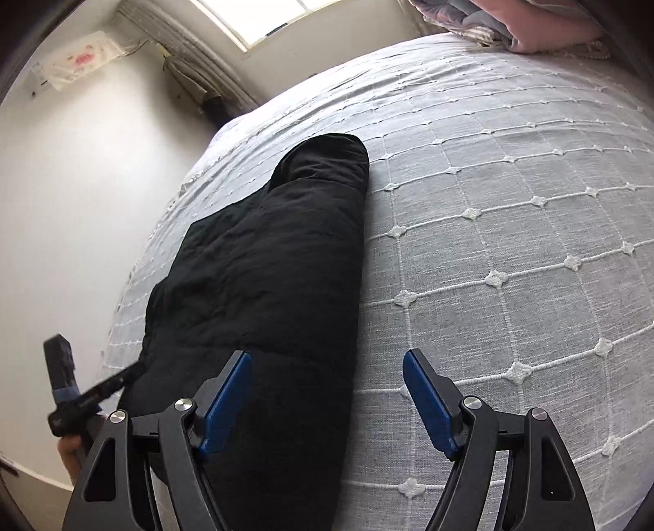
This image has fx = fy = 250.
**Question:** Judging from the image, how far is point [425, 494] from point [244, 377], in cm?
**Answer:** Roughly 14.6 centimeters in a straight line.

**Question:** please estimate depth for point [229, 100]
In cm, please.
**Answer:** Approximately 173.3 centimeters.

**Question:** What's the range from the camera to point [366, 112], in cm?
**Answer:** Maybe 45.5 centimeters.

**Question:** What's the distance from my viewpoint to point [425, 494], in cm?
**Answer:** It's 12.0 centimeters away.

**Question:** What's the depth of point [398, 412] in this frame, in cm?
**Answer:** 16.2 centimeters from the camera.

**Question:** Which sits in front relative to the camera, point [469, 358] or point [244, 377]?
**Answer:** Looks like point [244, 377].

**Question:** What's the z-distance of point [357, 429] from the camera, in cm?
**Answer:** Maybe 16.9 centimeters.

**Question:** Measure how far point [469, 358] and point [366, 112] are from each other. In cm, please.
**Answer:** Just about 52.8 centimeters.

